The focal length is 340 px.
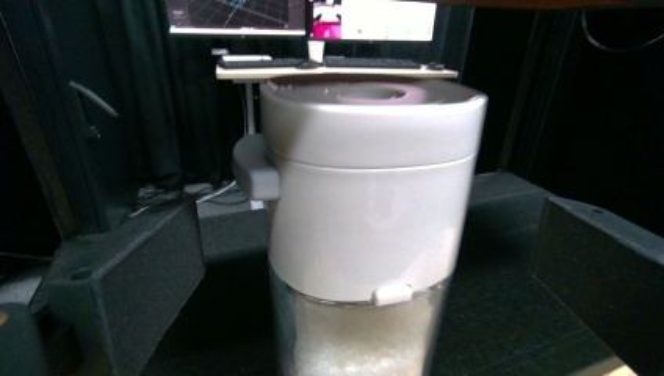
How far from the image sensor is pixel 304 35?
171.3 centimetres

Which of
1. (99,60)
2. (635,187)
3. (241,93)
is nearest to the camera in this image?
(635,187)

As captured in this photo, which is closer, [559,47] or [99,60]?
[559,47]

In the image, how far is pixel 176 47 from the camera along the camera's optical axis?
1.676 m

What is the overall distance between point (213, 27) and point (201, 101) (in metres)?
0.401

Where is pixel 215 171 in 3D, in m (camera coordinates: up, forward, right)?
(0.094, 2.007, -0.682)

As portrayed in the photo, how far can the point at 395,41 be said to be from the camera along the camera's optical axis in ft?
5.780

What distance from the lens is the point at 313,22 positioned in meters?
1.628

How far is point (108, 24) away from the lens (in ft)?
5.044

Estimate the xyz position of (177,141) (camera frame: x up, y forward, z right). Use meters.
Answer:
(0.246, 1.824, -0.824)

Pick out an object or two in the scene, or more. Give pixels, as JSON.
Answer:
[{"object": "white-lidded container", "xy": [364, 212]}]

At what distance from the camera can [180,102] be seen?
1.776 meters

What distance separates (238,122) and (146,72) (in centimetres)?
51.5

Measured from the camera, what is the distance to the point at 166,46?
166.5 cm

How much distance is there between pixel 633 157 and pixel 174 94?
1.956 m

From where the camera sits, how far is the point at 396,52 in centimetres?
188.8

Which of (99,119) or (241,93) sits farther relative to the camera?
(241,93)

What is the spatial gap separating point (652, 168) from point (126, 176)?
2.075 metres
